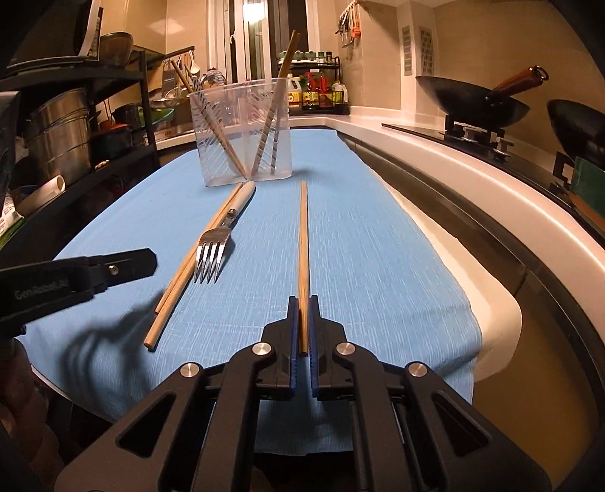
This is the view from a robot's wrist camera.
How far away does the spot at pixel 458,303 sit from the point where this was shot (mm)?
121 millimetres

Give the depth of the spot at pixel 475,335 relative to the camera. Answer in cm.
10.1 centimetres

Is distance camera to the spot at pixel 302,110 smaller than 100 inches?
yes

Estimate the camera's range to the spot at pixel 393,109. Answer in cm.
99.4 centimetres

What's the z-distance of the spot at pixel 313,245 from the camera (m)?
0.188 metres

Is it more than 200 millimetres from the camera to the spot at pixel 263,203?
yes

